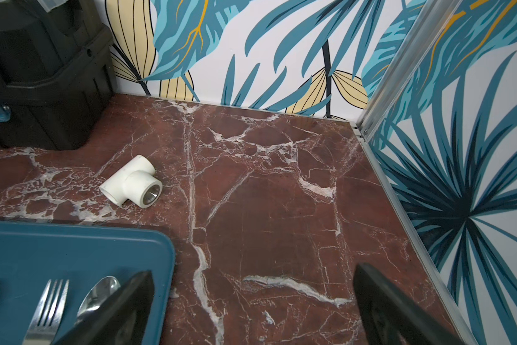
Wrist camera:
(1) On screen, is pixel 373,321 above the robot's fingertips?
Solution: no
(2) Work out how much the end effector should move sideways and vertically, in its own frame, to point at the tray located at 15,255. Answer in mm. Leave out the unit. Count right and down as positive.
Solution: -256, 102
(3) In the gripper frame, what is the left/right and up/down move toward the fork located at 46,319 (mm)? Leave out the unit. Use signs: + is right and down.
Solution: -192, 125
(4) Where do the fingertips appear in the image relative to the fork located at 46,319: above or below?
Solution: above
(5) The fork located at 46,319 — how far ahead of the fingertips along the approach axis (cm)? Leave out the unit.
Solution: 4.6
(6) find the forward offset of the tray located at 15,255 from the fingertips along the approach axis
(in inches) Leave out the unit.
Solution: 3.6
